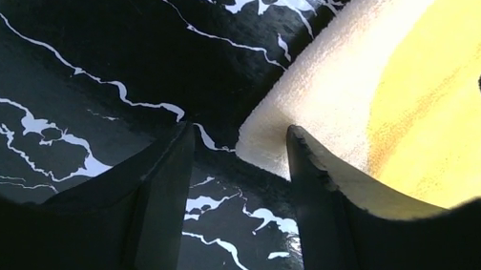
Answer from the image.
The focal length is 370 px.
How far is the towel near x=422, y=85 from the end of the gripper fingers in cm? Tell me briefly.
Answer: Straight-line range from the fingertips to the towel: 7.8 cm.
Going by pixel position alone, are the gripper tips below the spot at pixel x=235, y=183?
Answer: No.
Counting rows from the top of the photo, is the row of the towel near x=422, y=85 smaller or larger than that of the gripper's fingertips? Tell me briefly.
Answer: The row number is smaller for the towel near x=422, y=85.
